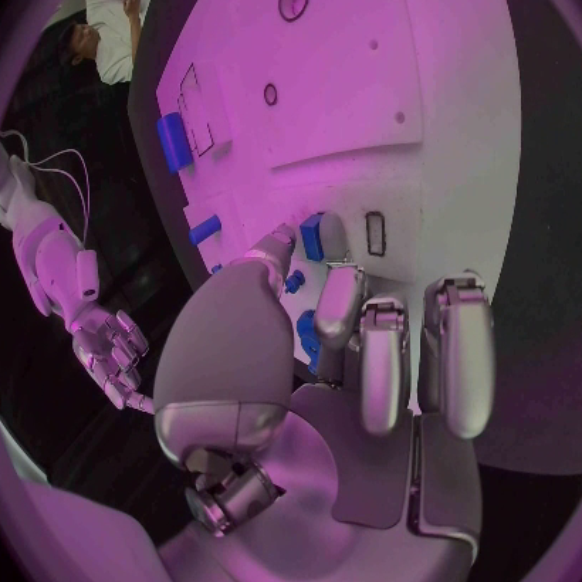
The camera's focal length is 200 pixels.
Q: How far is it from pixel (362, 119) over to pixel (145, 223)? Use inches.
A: Approximately 44.3 in.
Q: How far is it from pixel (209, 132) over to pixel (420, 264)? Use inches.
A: Approximately 7.4 in.
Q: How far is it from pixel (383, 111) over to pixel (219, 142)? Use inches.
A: Approximately 5.5 in.
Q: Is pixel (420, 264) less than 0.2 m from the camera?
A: Yes
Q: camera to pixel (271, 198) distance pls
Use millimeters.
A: Somewhere near 153 mm.
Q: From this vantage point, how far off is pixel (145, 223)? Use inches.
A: Looks like 32.9 in.
